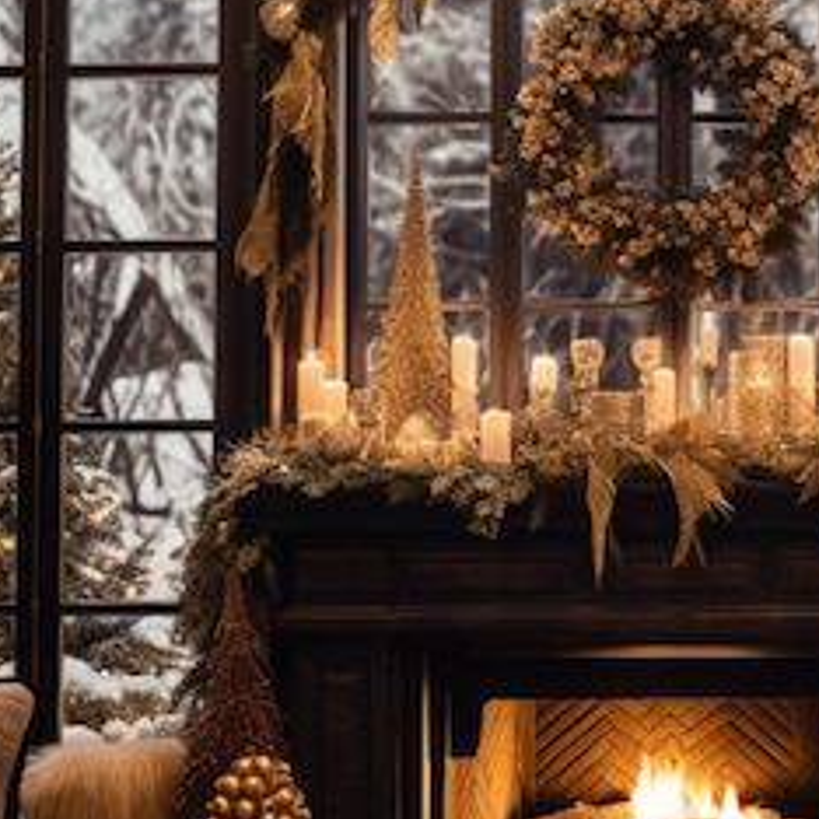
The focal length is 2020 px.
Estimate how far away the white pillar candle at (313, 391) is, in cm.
522.7
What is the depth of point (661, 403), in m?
5.109
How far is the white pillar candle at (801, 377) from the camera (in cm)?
528.5
